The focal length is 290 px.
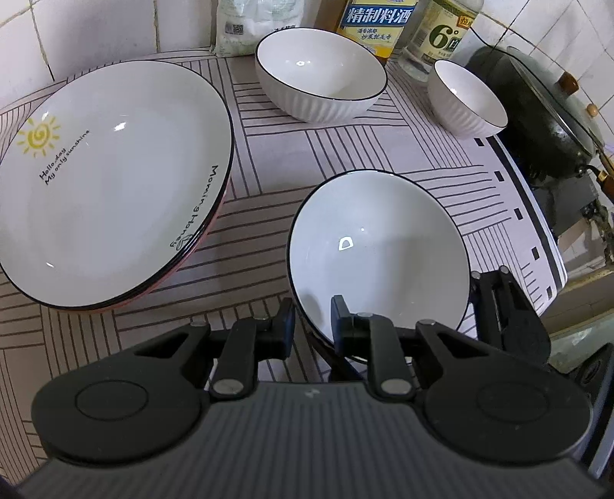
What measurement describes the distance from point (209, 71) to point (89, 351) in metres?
0.288

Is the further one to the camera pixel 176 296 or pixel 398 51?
pixel 398 51

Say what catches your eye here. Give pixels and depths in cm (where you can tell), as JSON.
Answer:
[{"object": "white black-rimmed bowl", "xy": [378, 250], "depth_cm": 19.5}, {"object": "small bowl", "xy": [466, 98]}, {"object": "dark lidded wok", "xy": [553, 115]}]

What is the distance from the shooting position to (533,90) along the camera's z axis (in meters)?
0.287

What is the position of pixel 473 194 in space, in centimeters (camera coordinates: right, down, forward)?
(18.6, -4.9, 28.2)

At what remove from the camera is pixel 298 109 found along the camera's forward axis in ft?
0.725

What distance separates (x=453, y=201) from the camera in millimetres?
266

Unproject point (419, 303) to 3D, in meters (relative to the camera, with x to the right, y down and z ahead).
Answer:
(0.074, 0.044, 0.179)

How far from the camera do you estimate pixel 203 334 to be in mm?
84

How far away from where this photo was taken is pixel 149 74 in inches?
7.24

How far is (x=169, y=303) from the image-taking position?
0.563ft

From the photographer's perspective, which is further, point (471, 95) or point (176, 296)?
point (471, 95)

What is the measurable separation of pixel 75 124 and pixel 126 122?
0.053 m

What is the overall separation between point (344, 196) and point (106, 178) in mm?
186

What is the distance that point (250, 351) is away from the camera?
0.246 feet

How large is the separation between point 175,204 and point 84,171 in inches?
3.85

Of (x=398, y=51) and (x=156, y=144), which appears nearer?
(x=156, y=144)

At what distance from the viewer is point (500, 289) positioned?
169mm
